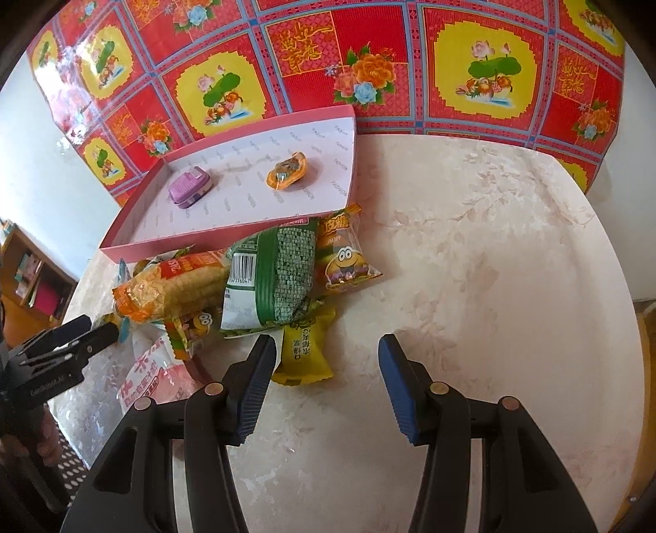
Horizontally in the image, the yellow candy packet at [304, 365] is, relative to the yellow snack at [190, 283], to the right.
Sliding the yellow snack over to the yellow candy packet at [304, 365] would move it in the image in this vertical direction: down.
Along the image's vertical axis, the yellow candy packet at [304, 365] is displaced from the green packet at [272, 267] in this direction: down.
